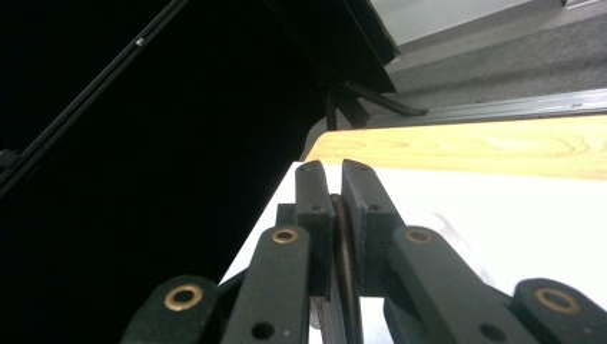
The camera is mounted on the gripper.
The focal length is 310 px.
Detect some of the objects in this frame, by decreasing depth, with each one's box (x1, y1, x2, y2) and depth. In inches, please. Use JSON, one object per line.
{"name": "black metal stand", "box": [265, 0, 428, 128], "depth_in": 52.1}
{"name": "white board", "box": [222, 162, 607, 343], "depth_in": 12.2}
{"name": "black metal stand", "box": [122, 161, 607, 344], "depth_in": 3.9}

